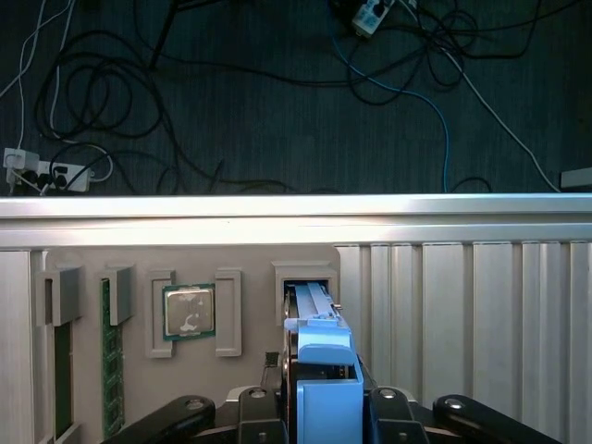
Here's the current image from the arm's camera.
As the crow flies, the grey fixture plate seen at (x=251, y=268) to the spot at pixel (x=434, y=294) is 5.5 in.
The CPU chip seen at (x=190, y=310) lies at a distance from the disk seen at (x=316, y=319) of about 5.5 in.
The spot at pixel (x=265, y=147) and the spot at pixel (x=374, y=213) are 34.3 in apart.
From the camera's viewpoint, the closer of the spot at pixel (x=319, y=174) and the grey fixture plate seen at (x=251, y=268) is the grey fixture plate seen at (x=251, y=268).
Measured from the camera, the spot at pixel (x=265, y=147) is 43.4 in away.
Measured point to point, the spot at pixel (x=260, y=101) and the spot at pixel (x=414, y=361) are 38.3 in apart.
